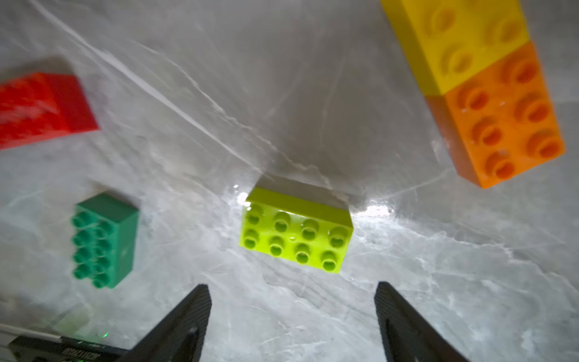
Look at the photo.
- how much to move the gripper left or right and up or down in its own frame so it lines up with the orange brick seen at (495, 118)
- right: 0.087 meters, up: 0.071 meters
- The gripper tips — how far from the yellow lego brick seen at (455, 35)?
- about 0.122 meters
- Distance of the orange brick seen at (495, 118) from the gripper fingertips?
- about 0.115 meters
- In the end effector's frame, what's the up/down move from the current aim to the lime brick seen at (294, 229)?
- up: 0.013 meters
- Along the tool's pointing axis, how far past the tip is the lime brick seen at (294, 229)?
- about 0.029 meters
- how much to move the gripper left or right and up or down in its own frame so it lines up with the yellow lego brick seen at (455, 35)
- right: 0.064 meters, up: 0.099 meters
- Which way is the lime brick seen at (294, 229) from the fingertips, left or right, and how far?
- right: 0.003 meters
